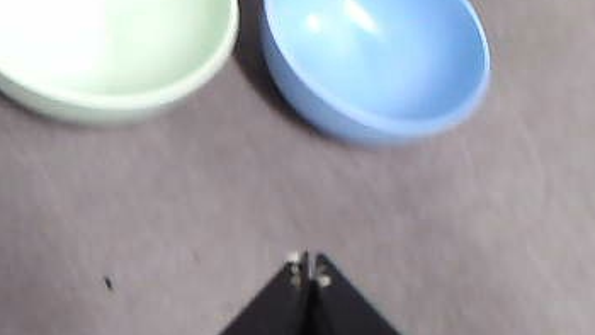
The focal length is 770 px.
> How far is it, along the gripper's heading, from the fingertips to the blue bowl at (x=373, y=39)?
It's 14.2in.
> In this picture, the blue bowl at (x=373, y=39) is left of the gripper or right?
The answer is right.
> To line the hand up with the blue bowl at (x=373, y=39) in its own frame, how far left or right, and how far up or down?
It's 1.5in right and 1.8in down in the gripper's frame.
